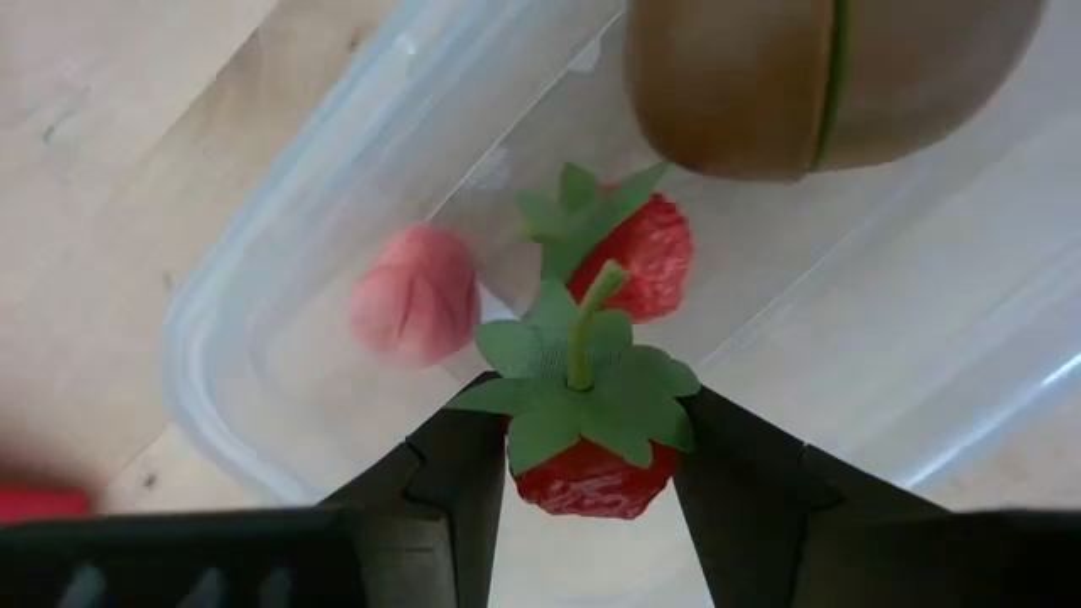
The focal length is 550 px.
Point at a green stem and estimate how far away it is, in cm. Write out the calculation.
Location: (610, 279)
Edge pixels: (571, 389), (612, 262)
Size in the image = √((612 − 571)² + (389 − 262)²) = 133 px
True size ≈ 2.4 cm
Depth = focal length × true size / size in the image = 550 × 2.4 / 133 = 9.9 cm
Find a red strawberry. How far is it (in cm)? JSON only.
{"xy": [647, 244], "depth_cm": 11.1}
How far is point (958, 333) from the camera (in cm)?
14.9
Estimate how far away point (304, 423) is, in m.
0.15
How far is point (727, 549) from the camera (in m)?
0.08
